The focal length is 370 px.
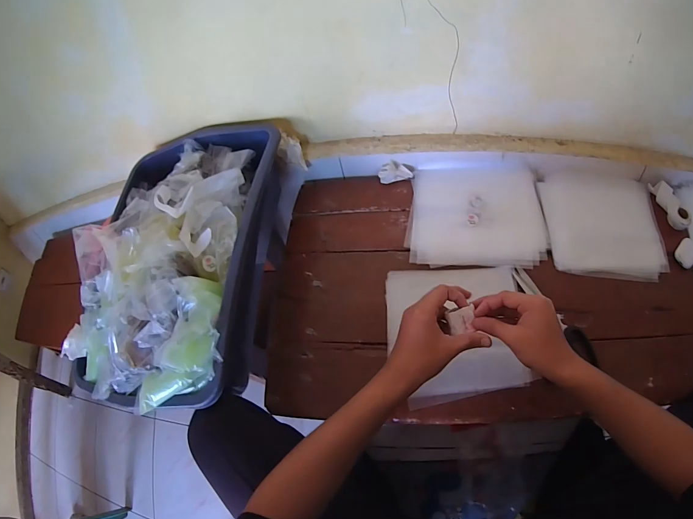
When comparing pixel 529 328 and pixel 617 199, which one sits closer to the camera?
pixel 529 328

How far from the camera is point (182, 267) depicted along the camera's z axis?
20.84 inches

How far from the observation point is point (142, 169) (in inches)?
27.03

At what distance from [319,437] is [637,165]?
0.73 metres

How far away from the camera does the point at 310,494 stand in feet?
1.13

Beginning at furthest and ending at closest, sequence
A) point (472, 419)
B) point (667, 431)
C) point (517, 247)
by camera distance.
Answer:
point (517, 247), point (472, 419), point (667, 431)

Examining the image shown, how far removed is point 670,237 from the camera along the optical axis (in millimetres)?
490

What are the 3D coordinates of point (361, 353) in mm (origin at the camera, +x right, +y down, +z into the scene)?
(20, 141, 554)

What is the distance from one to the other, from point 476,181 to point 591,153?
239 millimetres

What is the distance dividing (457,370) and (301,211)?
0.40 meters

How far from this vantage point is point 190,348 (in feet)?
1.45

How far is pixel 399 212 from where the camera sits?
64.5 centimetres

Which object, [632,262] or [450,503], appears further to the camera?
[450,503]

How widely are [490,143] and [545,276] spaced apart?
0.867 feet

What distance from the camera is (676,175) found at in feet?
1.73

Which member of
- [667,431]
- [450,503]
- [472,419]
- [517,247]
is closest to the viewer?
[667,431]

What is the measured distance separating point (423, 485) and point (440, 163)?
2.144ft

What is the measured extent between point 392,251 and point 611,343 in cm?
38.8

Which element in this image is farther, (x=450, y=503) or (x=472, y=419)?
(x=450, y=503)

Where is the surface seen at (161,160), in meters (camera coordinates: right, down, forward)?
(-0.384, -0.202, 0.672)

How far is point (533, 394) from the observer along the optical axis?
461 millimetres

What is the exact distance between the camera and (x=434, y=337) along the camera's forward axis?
38.5 centimetres

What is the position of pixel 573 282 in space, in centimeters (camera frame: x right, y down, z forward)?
(35.7, 3.2, 51.2)
